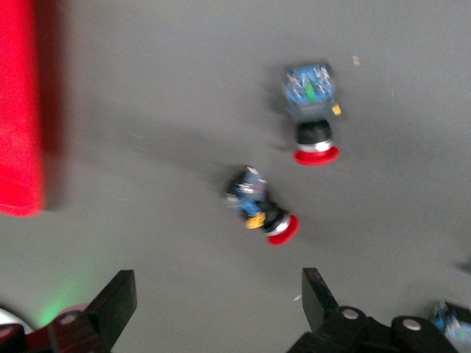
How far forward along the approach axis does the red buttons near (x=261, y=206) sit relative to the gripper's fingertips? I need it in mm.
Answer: 107 millimetres
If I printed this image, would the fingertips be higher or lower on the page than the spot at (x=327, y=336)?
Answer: Higher
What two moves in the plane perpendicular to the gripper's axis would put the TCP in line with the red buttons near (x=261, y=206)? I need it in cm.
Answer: Right by 3.3 centimetres, up by 2.8 centimetres
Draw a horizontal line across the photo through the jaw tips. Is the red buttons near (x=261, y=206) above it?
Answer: Yes
